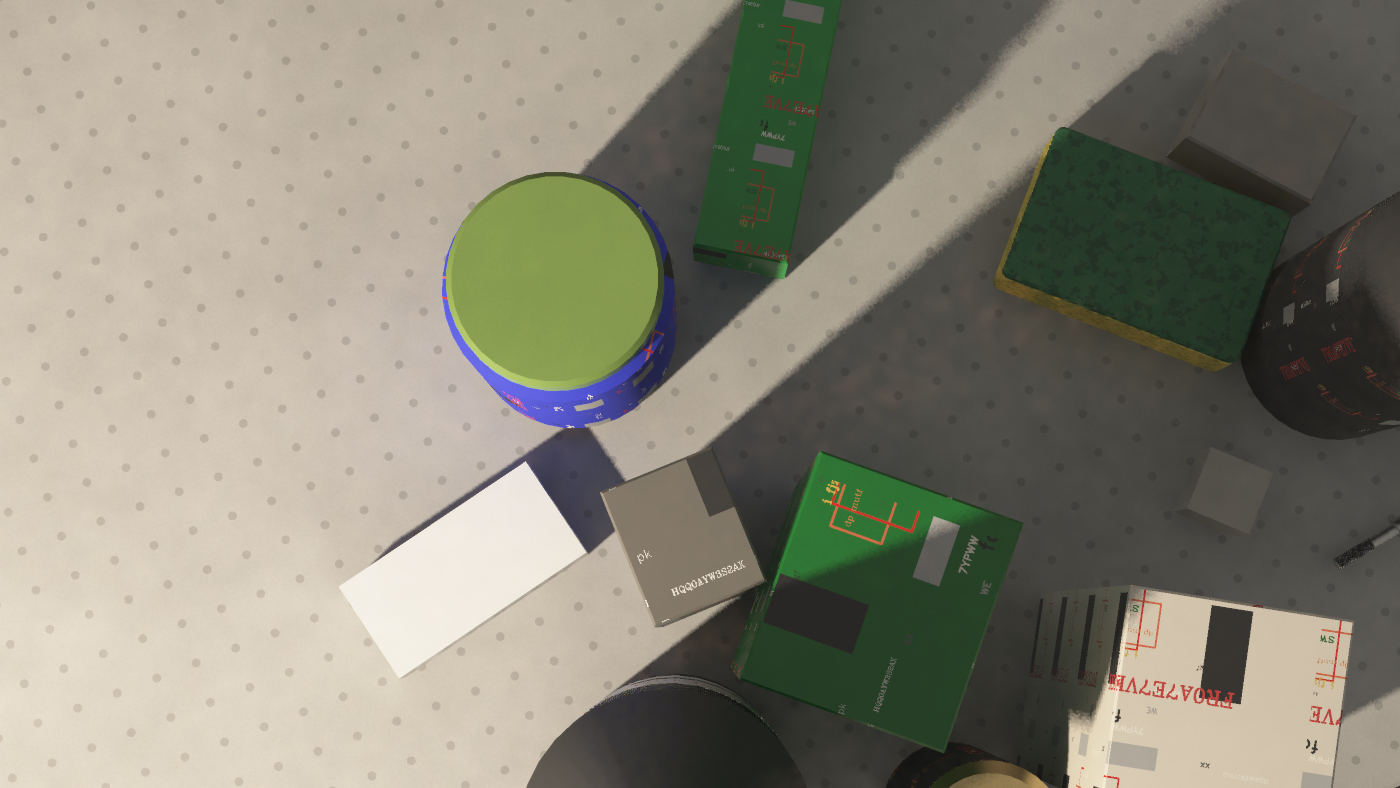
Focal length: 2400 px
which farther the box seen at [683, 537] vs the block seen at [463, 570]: The block.
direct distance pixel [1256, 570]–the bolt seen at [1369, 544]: 4.4 centimeters.
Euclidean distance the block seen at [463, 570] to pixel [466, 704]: 5.6 centimeters.
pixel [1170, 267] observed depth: 91.6 centimeters.
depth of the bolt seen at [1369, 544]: 93.7 centimeters.
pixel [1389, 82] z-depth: 96.0 centimeters.
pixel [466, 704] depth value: 93.6 centimeters.
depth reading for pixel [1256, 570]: 94.2 centimeters.
